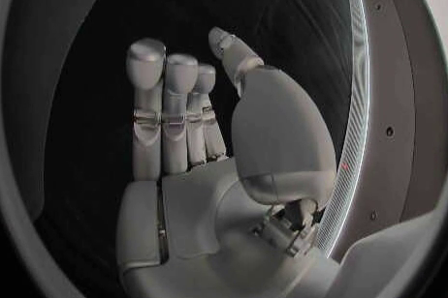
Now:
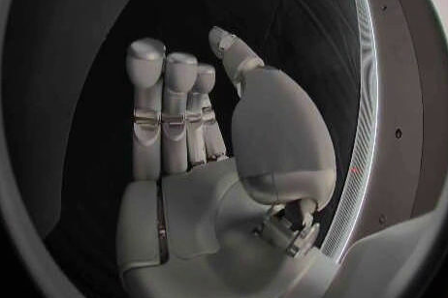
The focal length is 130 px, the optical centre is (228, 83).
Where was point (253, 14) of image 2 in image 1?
[244, 5]
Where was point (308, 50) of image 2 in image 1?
[300, 46]
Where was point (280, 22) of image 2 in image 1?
[272, 16]
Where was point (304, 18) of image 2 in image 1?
[297, 13]
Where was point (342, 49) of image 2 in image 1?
[335, 47]
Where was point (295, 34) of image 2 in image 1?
[287, 28]
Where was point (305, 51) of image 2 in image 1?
[297, 46]
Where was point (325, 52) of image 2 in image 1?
[317, 49]
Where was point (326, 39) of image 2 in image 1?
[319, 35]
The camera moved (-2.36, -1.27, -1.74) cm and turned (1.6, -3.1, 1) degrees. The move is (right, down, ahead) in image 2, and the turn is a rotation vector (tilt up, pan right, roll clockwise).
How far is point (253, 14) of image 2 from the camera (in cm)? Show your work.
Match in image 1: (244, 5)
Lens distortion: too large to triangulate
Estimated depth ≈ 72.1 cm
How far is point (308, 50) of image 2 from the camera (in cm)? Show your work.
Match in image 1: (300, 46)
Lens distortion: too large to triangulate
Estimated depth ≈ 90.6 cm
